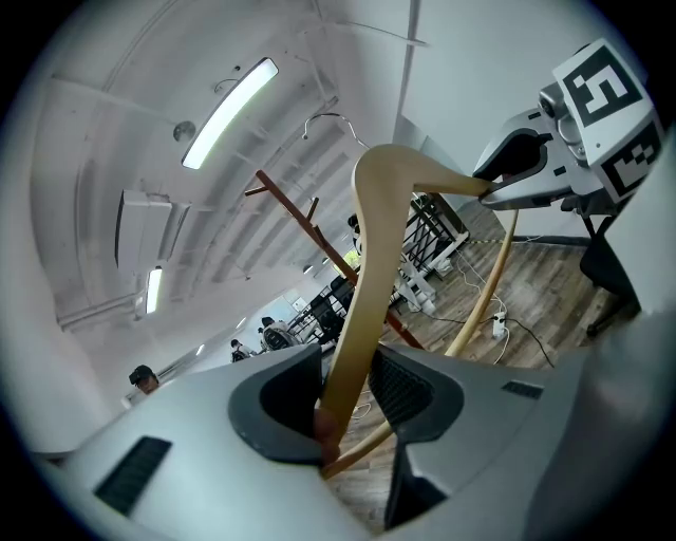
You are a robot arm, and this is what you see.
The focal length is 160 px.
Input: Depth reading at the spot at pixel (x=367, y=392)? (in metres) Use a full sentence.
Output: From the viewpoint of this photo, the spot at pixel (x=367, y=392) is 1.50 m away.
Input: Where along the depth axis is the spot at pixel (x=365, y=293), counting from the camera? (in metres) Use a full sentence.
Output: Measured from the camera, the spot at pixel (x=365, y=293) is 0.10 m away.
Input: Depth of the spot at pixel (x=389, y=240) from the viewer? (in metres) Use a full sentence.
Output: By my estimate, the spot at pixel (x=389, y=240) is 0.10 m from the camera.
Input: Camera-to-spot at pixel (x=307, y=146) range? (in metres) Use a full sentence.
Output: Looking through the camera, the spot at pixel (x=307, y=146) is about 2.87 m away.
